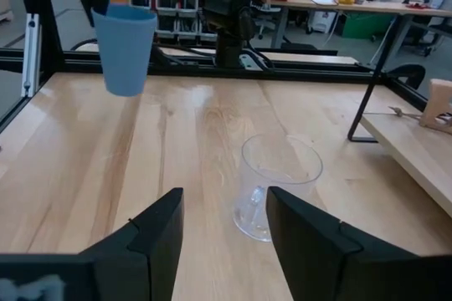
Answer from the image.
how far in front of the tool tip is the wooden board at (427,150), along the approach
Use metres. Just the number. 0.216
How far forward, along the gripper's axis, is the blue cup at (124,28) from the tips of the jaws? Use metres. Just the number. 0.265
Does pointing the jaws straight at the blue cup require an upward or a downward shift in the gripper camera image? up
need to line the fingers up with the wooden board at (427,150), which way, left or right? right
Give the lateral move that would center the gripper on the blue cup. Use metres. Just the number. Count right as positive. -0.102
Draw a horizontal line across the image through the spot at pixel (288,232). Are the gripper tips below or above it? above
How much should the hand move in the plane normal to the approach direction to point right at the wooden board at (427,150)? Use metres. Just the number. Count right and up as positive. [0.273, -0.060]
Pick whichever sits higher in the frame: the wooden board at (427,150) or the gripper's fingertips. the wooden board at (427,150)
